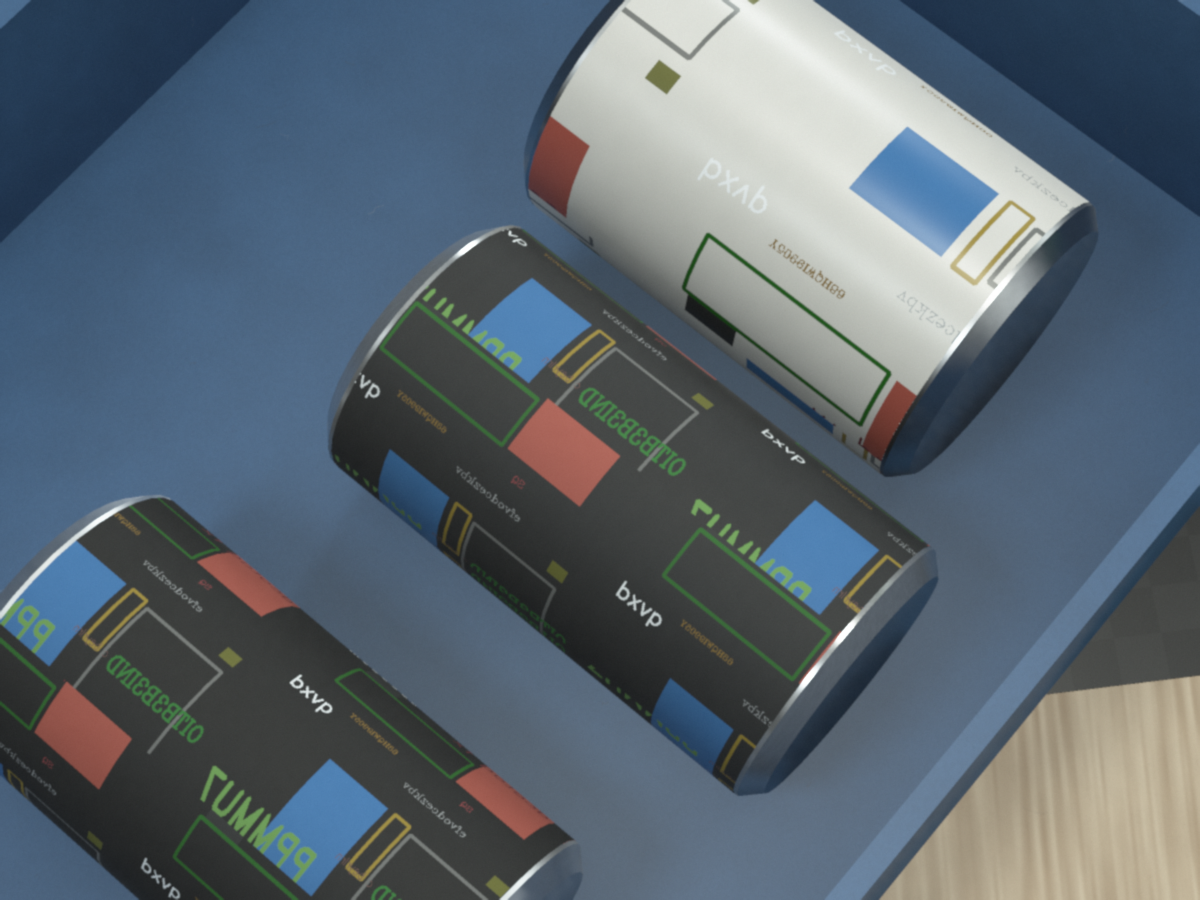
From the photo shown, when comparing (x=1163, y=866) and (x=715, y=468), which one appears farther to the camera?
(x=1163, y=866)

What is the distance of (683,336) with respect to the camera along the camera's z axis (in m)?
0.60

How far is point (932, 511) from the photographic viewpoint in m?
0.59

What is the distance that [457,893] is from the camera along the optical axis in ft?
1.61

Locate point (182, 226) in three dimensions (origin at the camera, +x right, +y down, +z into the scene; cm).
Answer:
(-9.9, -5.3, 61.1)

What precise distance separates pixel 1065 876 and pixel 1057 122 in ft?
0.60

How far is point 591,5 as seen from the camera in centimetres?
63.3

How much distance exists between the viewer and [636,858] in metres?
0.56

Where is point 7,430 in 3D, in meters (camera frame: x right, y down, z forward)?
(-0.136, -0.004, 0.593)

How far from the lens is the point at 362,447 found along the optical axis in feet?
1.78

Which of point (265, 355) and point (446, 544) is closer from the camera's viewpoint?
point (446, 544)

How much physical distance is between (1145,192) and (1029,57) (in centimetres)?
4.3

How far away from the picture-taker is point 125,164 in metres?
0.62

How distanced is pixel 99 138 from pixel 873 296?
20.0 cm

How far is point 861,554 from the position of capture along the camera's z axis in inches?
20.35

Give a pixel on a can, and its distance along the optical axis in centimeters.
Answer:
(809, 212), 53.5 centimeters

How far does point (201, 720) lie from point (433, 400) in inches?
3.21

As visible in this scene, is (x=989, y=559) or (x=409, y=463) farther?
(x=989, y=559)
